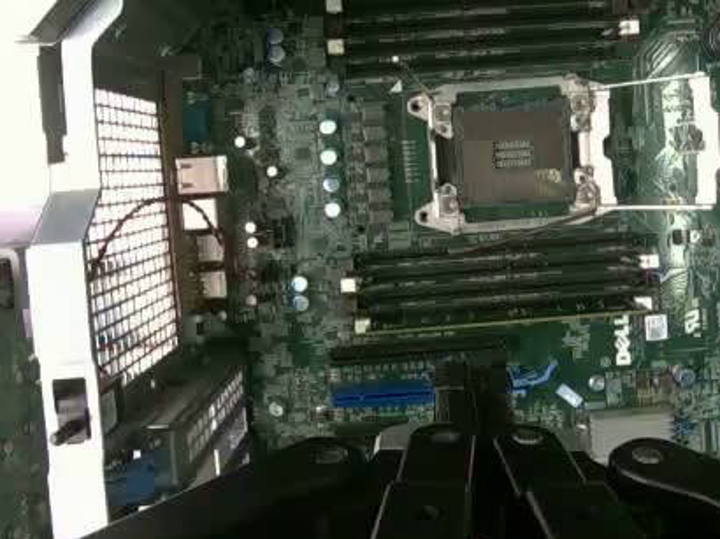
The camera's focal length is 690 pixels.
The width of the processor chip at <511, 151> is 58mm.
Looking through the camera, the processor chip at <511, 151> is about 350mm away.
